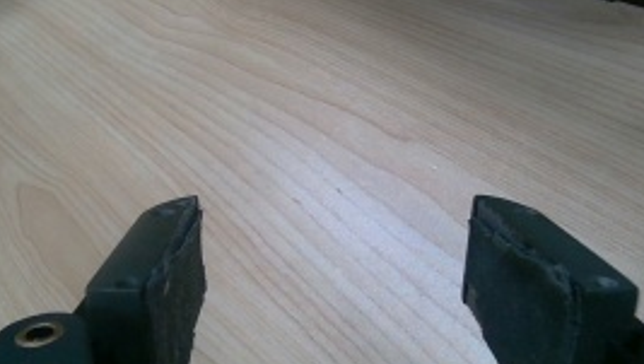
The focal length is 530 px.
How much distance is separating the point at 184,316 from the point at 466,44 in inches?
7.54

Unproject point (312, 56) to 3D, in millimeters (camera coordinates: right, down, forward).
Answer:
(-5, -60, 254)

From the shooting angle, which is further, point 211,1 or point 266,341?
point 211,1

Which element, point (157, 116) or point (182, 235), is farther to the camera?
point (157, 116)

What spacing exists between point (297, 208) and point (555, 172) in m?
0.096

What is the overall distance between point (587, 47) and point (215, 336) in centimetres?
18.4

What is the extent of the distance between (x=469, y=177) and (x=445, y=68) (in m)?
0.056

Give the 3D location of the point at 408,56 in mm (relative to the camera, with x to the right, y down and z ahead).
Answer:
(38, -55, 238)

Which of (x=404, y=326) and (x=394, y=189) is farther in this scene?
(x=394, y=189)

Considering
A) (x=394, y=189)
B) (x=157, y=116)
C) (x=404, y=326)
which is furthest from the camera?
(x=157, y=116)

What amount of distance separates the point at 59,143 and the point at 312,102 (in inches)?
5.43

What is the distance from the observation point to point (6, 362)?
0.060 metres

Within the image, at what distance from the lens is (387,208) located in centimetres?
20.1

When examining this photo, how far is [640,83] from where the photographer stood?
20.2 cm

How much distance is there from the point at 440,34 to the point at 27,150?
21.8cm

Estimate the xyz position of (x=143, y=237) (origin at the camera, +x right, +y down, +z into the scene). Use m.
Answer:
(-0.028, 0.009, 0.081)

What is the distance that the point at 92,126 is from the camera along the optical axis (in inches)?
10.59

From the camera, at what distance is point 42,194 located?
25.3 cm

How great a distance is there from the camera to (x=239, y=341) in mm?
186

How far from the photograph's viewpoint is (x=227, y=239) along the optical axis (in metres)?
0.211

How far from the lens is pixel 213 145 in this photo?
24.0 cm

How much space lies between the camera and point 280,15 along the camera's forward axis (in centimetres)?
27.6

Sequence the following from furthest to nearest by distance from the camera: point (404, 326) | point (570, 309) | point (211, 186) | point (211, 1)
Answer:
point (211, 1) → point (211, 186) → point (404, 326) → point (570, 309)
